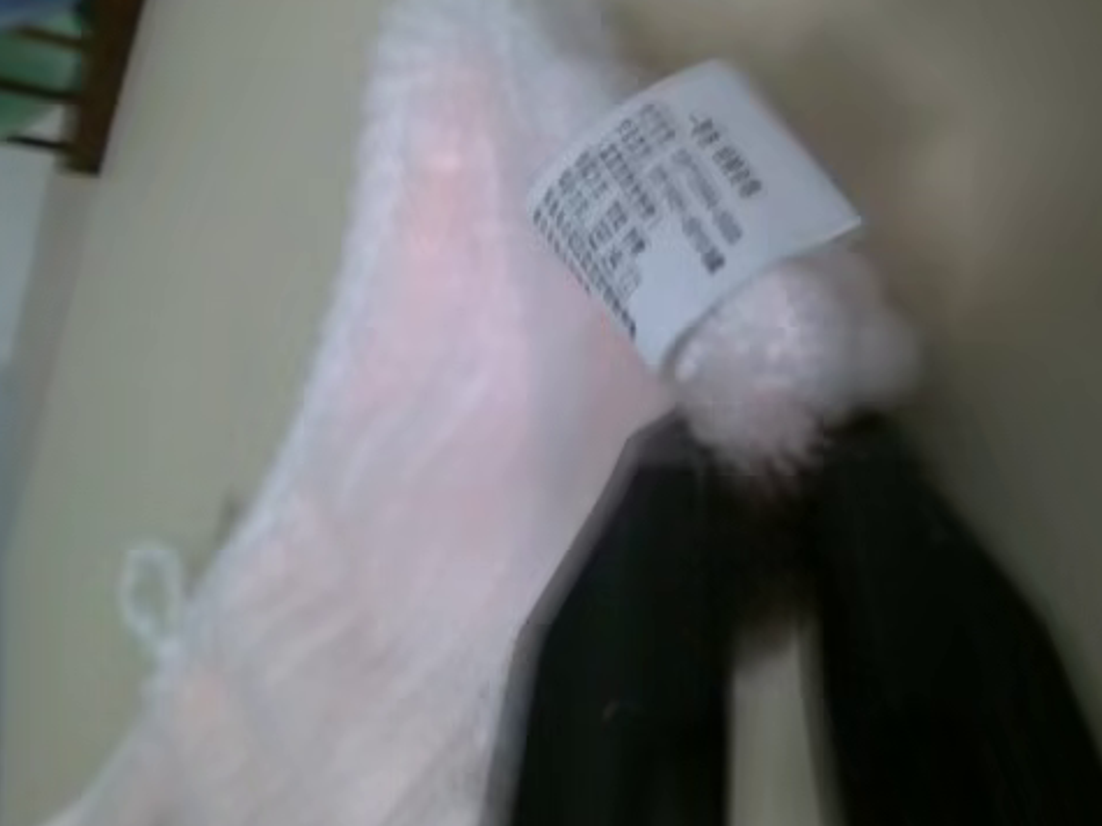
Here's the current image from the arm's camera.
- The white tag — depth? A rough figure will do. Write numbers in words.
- eight centimetres
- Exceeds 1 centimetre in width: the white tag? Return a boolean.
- true
